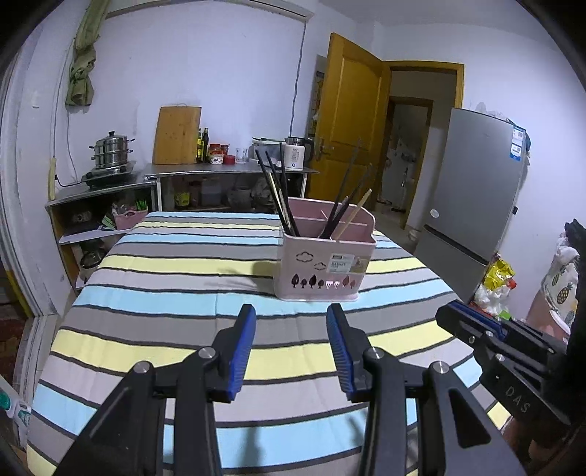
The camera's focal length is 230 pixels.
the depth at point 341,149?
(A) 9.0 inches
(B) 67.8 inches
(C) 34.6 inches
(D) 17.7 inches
(B)
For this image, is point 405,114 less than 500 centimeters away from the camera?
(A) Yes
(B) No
(A)
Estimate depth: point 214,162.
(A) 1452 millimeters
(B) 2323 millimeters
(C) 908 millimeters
(A)
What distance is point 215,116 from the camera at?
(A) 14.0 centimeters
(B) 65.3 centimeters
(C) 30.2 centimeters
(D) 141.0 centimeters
(D)
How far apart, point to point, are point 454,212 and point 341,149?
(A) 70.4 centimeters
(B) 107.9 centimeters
(B)
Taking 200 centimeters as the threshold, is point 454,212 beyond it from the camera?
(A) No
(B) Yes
(A)
